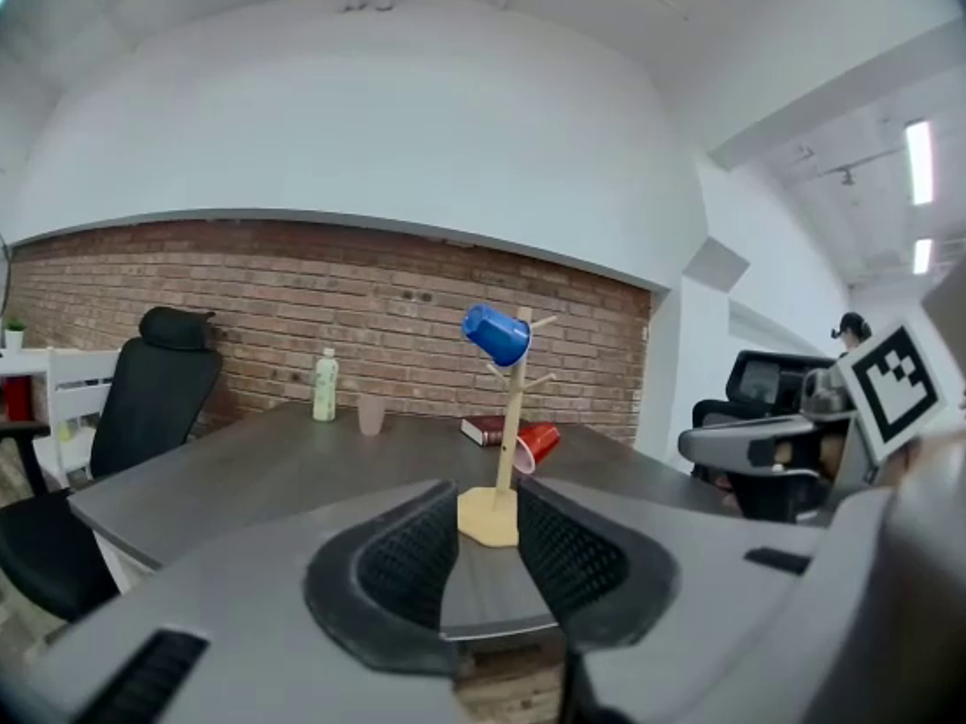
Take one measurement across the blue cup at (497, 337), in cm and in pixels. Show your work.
True size ≈ 9.0 cm
Edges: (464, 323), (527, 350)
Size in pixels = √((527 − 464)² + (350 − 323)²) = 69 px
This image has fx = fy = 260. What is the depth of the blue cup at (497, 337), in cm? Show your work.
Distance = focal length × true size ÷ size in pixels = 260 × 9.0 ÷ 69 = 33.9 cm
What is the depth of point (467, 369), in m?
1.003
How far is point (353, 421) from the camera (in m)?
0.764
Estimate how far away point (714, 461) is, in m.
0.182
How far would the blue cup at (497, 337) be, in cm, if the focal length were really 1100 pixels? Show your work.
Distance = focal length × true size ÷ size in pixels = 1100 × 9.0 ÷ 69 = 143.5 cm
